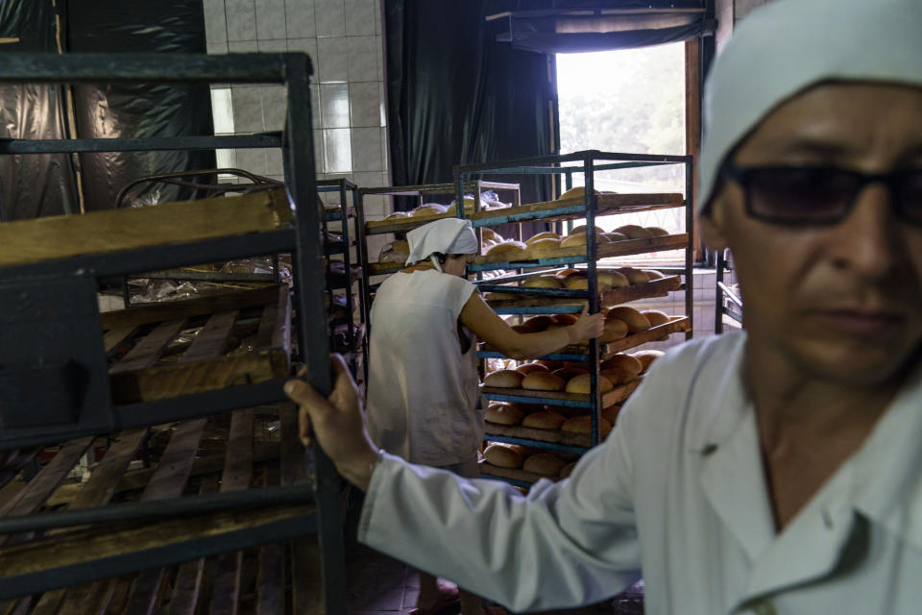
Along the camera's viewing axis, the metal rack frame near 590,257 is 340 cm out.
